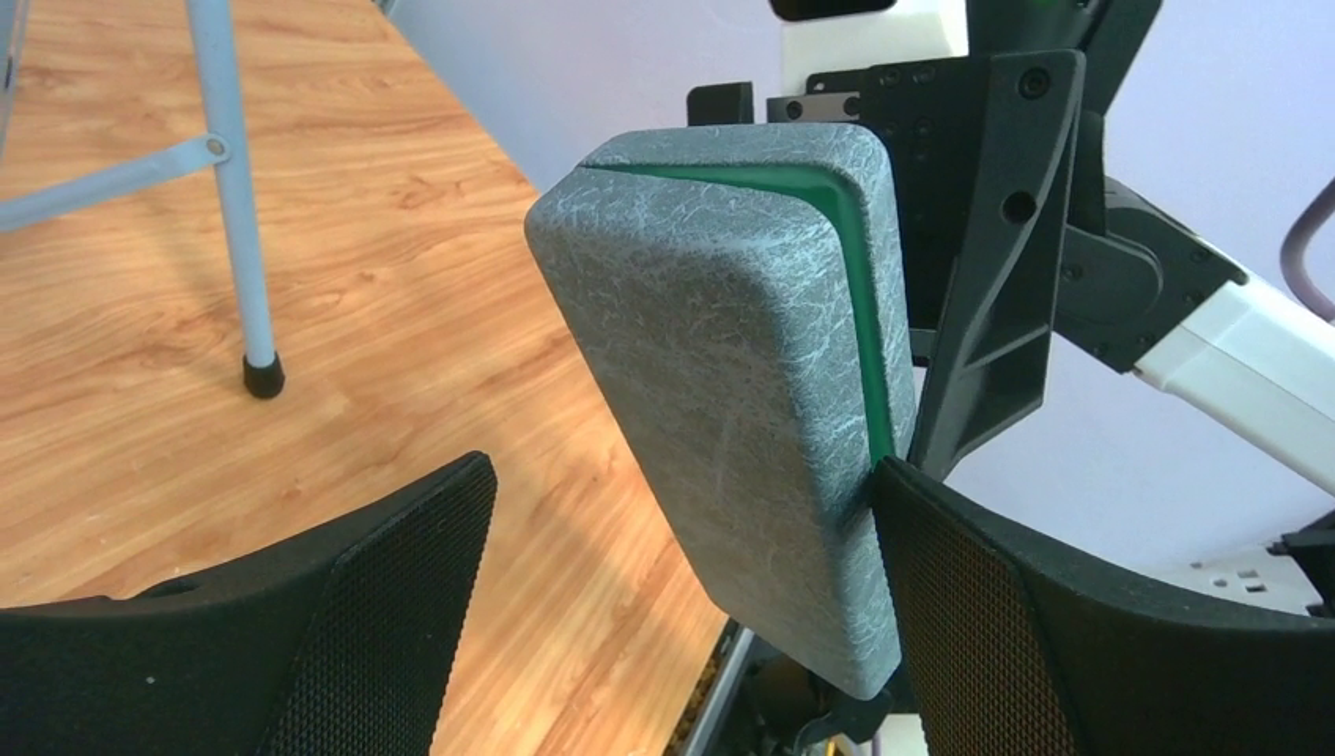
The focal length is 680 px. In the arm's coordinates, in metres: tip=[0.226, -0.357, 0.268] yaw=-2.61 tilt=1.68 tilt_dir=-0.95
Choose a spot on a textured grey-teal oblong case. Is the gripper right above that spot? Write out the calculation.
Textured grey-teal oblong case: at (693, 266)
Where the gripper would land: (676, 469)
Error right in the picture: about -0.030 m, ignoring height (the point only appears right of the landing spot because of the viewpoint)
Error up in the picture: about 0.002 m
Picture right, in the arm's axes = (cos(yaw), sin(yaw)) = (cos(-2.61), sin(-2.61)) = (-0.862, -0.507)
Picture up, in the arm's axes = (-sin(yaw), cos(yaw)) = (0.507, -0.862)
Move = error right * picture right + error up * picture up = -0.030 * (-0.862, -0.507) + 0.002 * (0.507, -0.862) = (0.027, 0.013) m
Goal = tip + move = (0.226, -0.357) + (0.027, 0.013) = (0.253, -0.344) m
Length of the move = sqrt(0.027^2 + 0.013^2) = 0.030 m
Lined up (within 0.02 m)? 0.030 >= 0.02, so no
